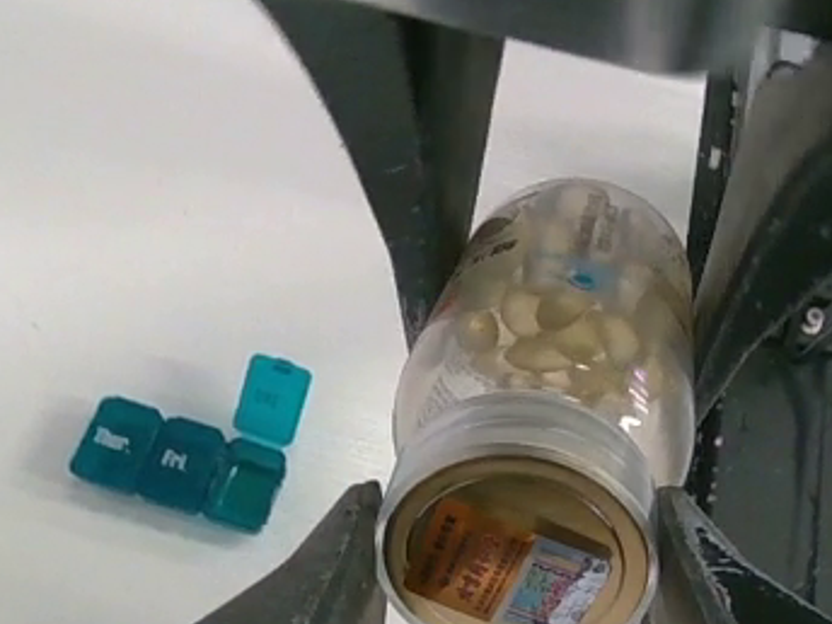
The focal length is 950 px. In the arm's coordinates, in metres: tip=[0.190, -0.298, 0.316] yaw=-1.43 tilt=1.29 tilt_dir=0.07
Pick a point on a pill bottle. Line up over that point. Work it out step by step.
Pill bottle: pixel (545, 388)
Spot straight below the gripper: (528, 508)
Error right in the image: about -0.001 m
Error up in the image: about 0.014 m
Image right, in the arm's axes = (cos(yaw), sin(yaw)) = (cos(-1.43), sin(-1.43)) = (0.140, -0.990)
Image up, in the arm's axes = (-sin(yaw), cos(yaw)) = (0.990, 0.140)
Move = error right * image right + error up * image up = -0.001 * (0.140, -0.990) + 0.014 * (0.990, 0.140) = (0.014, 0.003) m
New position = tip + move = (0.190, -0.298) + (0.014, 0.003) = (0.204, -0.295) m
Length of the move = sqrt(0.014^2 + 0.003^2) = 0.014 m
Lined up before moving (within 0.02 m)? 0.014 < 0.02, so yes
